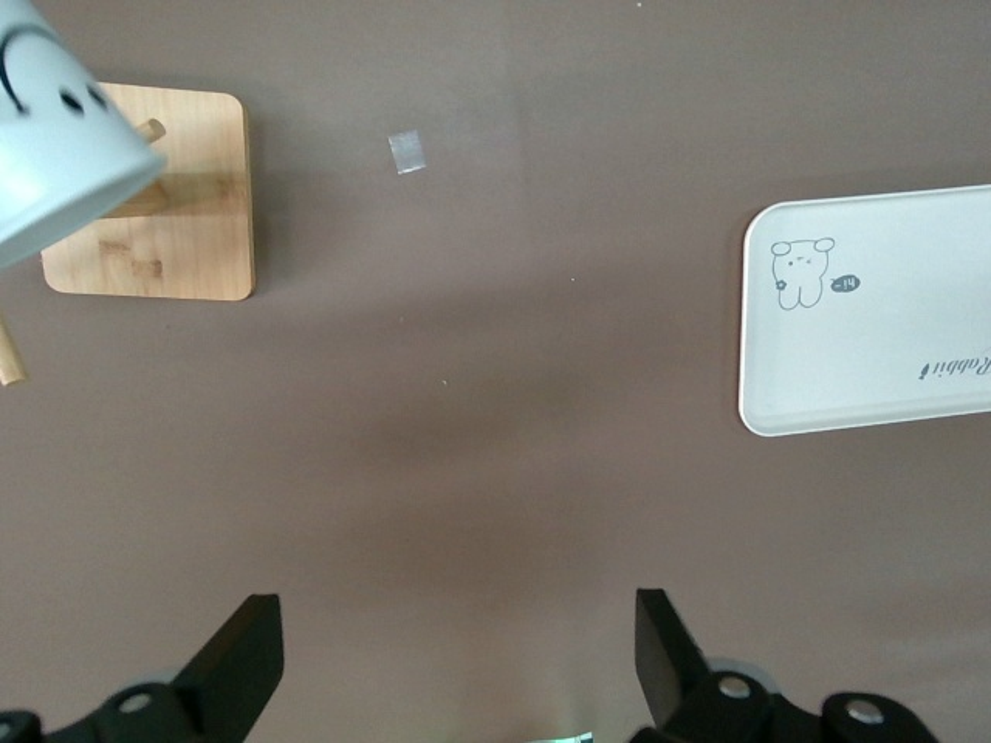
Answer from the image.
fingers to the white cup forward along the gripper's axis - 6.6 centimetres
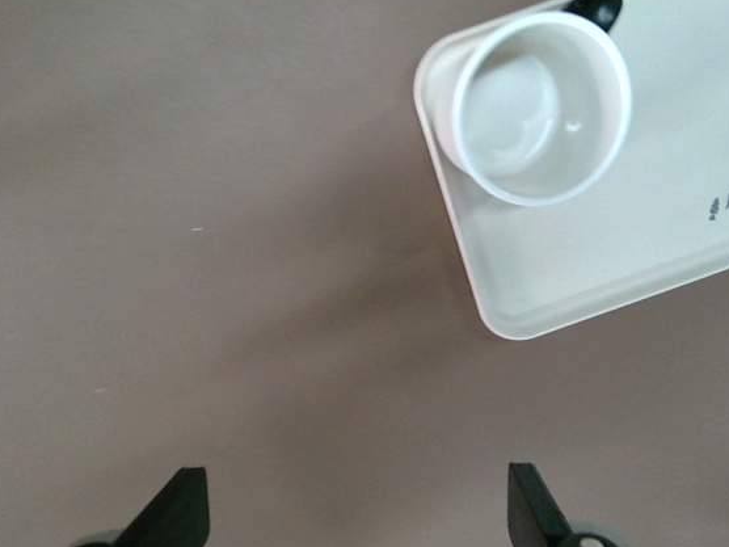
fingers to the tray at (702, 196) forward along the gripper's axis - 22.3 centimetres
